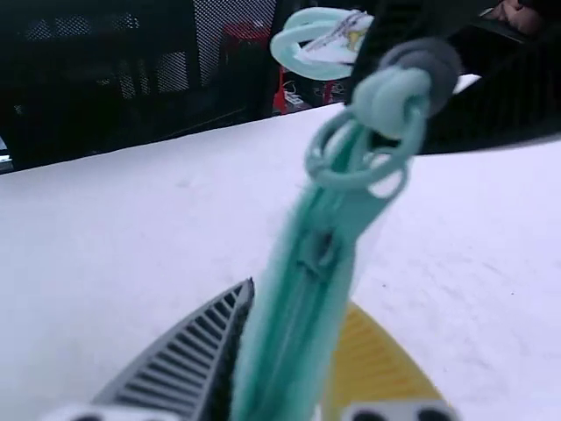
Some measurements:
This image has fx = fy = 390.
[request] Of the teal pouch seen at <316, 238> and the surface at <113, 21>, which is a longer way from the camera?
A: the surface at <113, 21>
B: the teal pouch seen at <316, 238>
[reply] A
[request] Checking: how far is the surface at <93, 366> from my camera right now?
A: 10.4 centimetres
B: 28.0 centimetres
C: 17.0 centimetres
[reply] B
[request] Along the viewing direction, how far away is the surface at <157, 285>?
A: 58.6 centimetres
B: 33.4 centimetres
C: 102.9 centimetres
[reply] B
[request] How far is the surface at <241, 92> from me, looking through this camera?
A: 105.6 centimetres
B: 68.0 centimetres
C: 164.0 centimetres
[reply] B
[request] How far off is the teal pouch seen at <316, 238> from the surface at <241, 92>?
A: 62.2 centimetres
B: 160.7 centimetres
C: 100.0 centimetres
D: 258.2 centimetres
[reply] A
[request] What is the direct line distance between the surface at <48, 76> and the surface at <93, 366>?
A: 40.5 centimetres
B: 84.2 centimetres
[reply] A
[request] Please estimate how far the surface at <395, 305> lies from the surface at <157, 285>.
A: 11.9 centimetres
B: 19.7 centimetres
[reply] B
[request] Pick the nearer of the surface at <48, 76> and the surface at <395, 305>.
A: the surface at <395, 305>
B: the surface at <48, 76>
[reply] A
